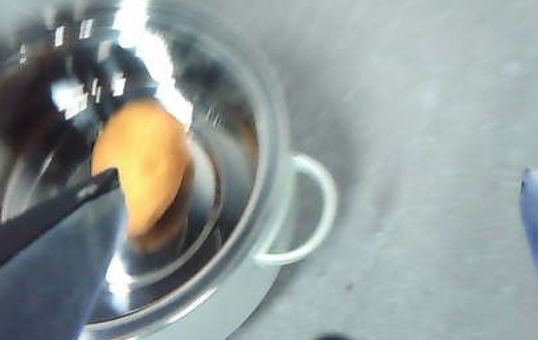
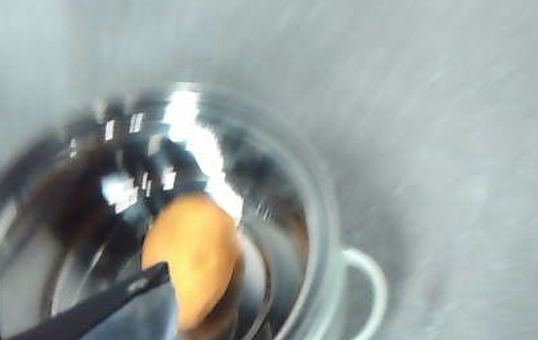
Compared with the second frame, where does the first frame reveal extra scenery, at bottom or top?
Bottom
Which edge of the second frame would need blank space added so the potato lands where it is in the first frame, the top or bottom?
Bottom
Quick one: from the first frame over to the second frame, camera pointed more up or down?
Up
